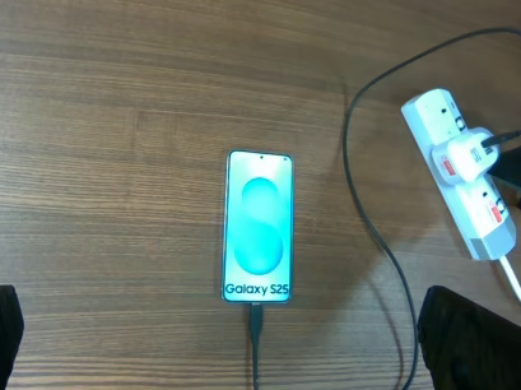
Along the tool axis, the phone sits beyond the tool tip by 28.1 cm.
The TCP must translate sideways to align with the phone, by 3.4 cm right.
